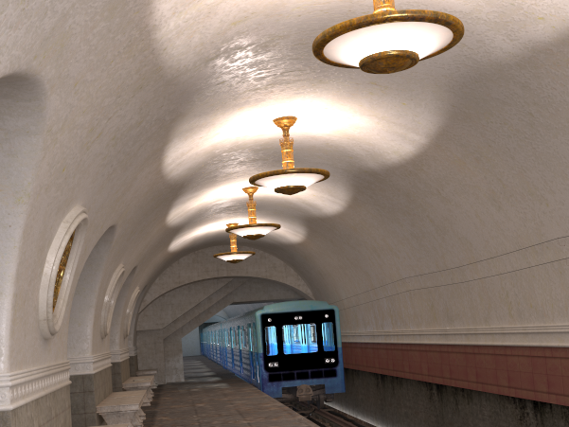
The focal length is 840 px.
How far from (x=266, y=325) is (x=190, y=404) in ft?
14.8

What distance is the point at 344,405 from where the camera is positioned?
22.9m

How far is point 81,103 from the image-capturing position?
5.68 metres

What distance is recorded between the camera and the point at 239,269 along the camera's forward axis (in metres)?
24.6

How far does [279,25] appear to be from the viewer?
7.21 metres

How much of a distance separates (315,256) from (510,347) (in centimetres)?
998

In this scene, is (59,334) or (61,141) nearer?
(61,141)

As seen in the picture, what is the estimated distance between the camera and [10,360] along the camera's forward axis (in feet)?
19.2

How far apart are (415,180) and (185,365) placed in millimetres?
30707

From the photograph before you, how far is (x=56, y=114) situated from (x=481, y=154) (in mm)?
5708

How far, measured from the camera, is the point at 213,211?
17.4 metres

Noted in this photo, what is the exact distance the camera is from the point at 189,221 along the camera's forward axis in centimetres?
1723

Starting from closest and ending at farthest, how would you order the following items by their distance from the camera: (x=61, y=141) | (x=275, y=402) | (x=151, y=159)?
(x=61, y=141) < (x=151, y=159) < (x=275, y=402)

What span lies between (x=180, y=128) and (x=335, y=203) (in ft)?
21.6

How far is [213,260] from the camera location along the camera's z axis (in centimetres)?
2459

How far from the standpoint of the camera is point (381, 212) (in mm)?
14104

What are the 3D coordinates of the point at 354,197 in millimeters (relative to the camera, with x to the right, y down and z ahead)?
(1179, -265, 14285)

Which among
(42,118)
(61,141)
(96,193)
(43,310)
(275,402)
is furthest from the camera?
(275,402)

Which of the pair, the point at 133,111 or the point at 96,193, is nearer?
the point at 133,111

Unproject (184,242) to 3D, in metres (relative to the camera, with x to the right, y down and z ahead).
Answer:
(-2.50, 0.73, 20.78)

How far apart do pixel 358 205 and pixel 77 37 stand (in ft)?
33.6

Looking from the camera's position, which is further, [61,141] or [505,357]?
[505,357]

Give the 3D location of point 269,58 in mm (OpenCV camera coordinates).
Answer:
(-146, -1461, 8039)
